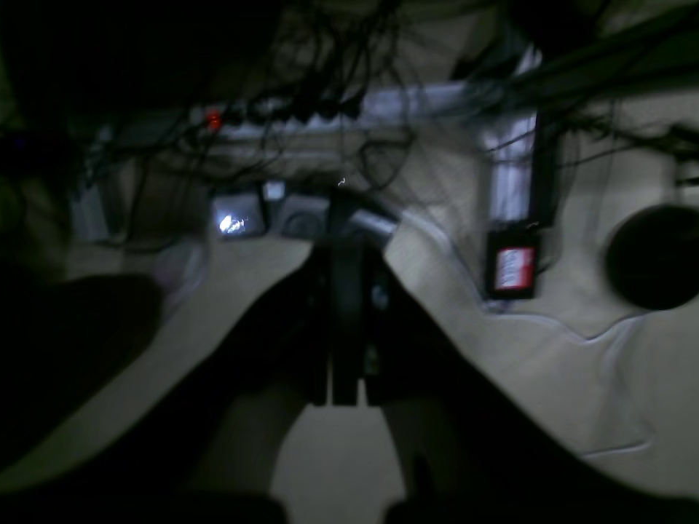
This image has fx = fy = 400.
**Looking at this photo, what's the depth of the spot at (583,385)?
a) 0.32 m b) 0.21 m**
a

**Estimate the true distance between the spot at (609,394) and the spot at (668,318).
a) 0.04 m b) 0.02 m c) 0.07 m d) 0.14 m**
c

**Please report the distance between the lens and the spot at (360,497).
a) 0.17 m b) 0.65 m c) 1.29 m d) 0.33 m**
d

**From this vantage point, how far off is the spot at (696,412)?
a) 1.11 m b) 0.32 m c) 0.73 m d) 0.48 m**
b

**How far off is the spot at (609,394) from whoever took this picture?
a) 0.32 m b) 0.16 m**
a

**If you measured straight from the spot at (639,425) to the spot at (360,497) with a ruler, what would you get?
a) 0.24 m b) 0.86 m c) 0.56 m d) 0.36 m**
a

